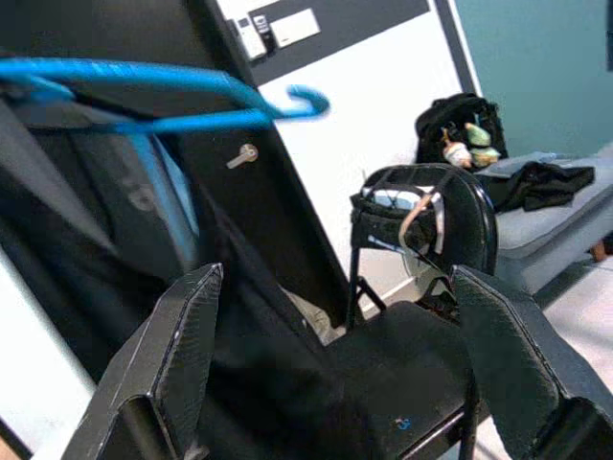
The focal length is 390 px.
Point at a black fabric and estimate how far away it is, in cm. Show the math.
Position in the image: (539, 186)
Opposite edges: (533, 162), (542, 207)
Size in the image = sqrt((542 - 533)^2 + (207 - 162)^2) = 46 px
True size ≈ 12.9 cm
Distance from the camera = focal length * true size / size in the image = 390 * 12.9 / 46 = 109.4 cm
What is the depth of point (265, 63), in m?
1.241
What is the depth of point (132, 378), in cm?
7.2
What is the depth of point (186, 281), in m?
0.102
